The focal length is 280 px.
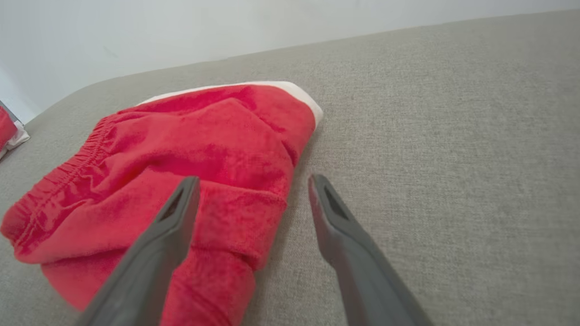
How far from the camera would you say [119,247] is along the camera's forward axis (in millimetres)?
120

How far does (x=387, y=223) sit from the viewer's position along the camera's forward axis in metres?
0.136

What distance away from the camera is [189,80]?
1.143 feet

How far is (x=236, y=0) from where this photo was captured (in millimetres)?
518

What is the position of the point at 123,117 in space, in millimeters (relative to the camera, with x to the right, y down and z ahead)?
(-113, -32, 177)

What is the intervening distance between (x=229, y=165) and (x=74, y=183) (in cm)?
10.1

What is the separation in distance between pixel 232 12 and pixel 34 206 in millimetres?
508

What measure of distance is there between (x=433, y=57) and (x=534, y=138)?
0.118 m

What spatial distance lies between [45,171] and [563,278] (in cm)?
39.4

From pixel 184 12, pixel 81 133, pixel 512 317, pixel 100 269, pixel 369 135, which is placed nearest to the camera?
pixel 512 317

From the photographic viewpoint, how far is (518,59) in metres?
0.211

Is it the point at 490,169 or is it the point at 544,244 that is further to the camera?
the point at 490,169

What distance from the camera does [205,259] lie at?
0.355 feet

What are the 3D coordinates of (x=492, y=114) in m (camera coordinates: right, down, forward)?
(0.121, -0.029, 0.173)

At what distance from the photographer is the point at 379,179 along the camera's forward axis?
0.510 feet

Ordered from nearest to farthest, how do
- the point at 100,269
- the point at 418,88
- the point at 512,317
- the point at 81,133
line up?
the point at 512,317 < the point at 100,269 < the point at 418,88 < the point at 81,133

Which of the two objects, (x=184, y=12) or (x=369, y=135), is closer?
(x=369, y=135)

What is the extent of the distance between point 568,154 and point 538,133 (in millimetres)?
18

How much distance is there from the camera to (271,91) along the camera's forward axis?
0.167 meters

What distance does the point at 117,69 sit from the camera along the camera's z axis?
0.685m

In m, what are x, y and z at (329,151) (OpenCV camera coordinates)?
(0.025, -0.007, 0.181)

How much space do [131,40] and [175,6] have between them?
159 millimetres

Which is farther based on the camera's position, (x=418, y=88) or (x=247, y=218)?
(x=418, y=88)
